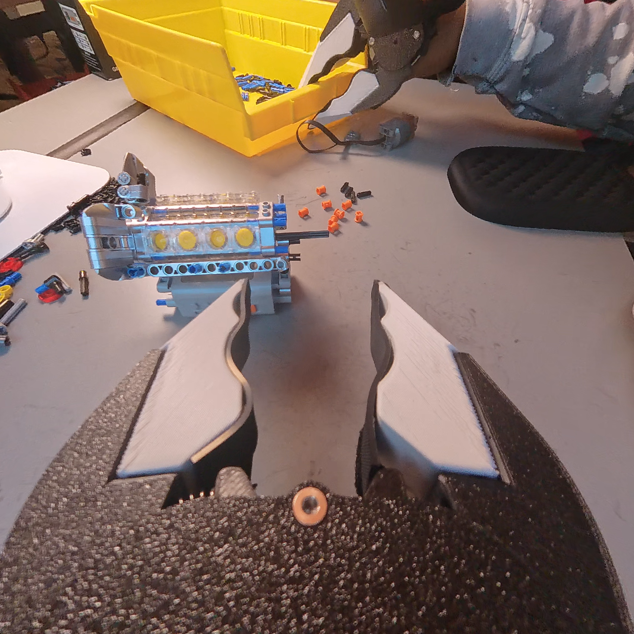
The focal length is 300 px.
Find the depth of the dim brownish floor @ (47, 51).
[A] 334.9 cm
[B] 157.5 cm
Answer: [B]
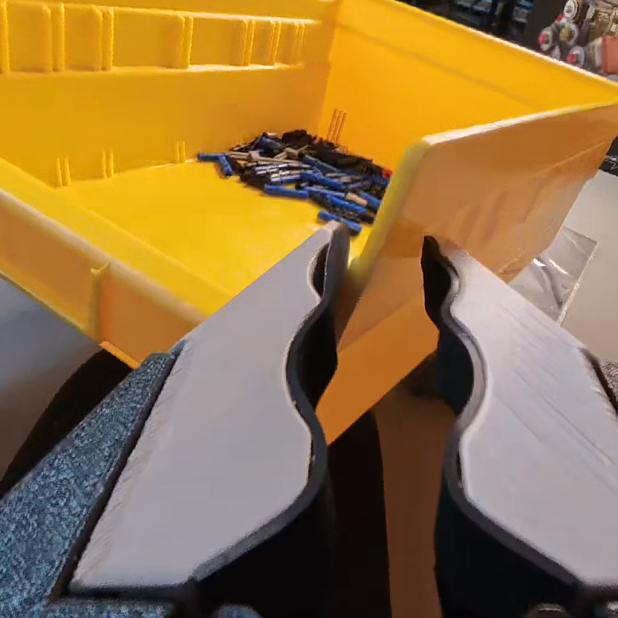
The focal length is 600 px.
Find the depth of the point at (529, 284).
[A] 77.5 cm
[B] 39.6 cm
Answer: [B]
